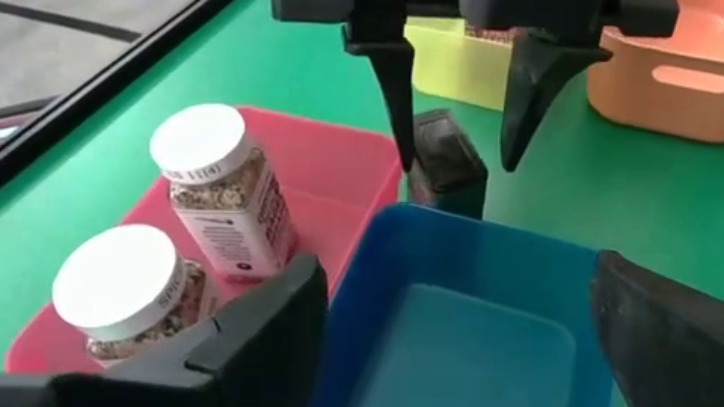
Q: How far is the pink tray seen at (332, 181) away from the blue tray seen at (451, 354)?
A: Just about 13.5 centimeters.
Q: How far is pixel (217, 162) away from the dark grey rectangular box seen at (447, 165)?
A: Just about 11.0 centimeters.
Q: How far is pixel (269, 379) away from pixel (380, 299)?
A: Just about 20.6 centimeters.
